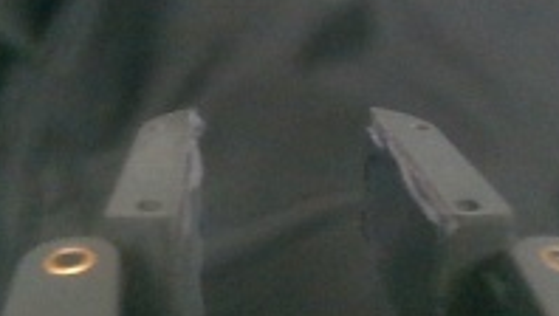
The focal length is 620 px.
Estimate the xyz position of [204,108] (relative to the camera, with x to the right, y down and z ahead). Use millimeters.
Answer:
(-23, -15, 181)

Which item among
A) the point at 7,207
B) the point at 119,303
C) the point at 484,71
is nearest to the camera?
the point at 119,303

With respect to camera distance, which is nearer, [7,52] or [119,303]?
[119,303]

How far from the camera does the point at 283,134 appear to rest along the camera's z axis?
7.20 inches

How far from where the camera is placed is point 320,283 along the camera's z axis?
0.179 metres

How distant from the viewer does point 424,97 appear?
191mm

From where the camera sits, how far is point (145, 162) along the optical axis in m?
0.087

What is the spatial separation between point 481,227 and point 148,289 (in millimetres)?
41

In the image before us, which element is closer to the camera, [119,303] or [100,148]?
[119,303]

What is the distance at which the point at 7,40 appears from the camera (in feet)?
0.564

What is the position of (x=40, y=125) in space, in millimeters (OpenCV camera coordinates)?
(-69, -9, 171)

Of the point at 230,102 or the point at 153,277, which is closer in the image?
the point at 153,277

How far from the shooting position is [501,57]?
0.647 feet

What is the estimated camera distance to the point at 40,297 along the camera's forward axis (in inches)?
2.49

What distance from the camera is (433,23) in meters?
0.195

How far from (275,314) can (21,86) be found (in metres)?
0.099

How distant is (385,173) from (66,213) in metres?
0.107

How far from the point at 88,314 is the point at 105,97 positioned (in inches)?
4.92

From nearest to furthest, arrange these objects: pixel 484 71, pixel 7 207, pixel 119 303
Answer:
pixel 119 303 < pixel 7 207 < pixel 484 71

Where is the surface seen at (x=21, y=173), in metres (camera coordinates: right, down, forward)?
(-0.074, 0.004, 0.170)

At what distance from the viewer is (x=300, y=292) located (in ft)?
0.586

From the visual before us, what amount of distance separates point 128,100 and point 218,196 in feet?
0.129
